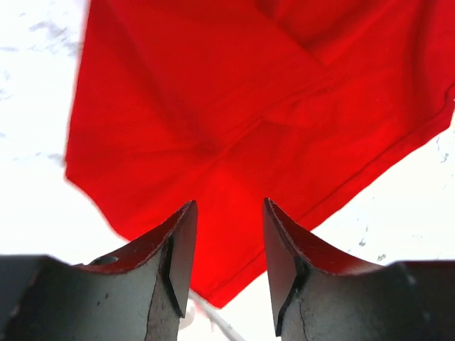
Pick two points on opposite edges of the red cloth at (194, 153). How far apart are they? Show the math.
Real size ~ 27.6 cm
Edges: (67, 153), (407, 153)
Size in pixels = 407 - 67 = 340 px
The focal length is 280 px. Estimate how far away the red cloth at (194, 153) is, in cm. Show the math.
Distance from the camera = focal length * real size / size in pixels = 280 * 27.6 / 340 = 22.7 cm
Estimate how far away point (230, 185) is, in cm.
23.7
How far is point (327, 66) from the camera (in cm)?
19.5
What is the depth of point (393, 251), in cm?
25.6
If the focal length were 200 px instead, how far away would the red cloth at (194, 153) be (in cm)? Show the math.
Distance from the camera = focal length * real size / size in pixels = 200 * 27.6 / 340 = 16.2 cm
